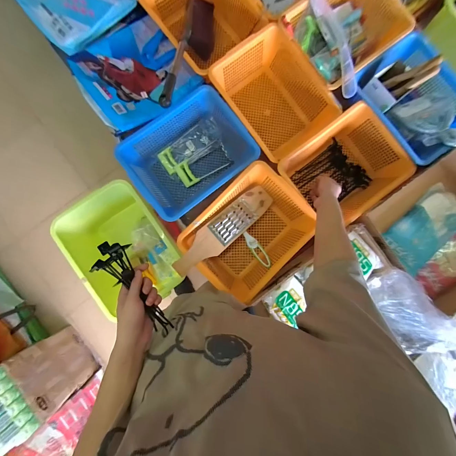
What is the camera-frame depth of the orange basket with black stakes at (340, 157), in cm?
75.6
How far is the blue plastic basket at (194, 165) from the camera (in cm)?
74.0
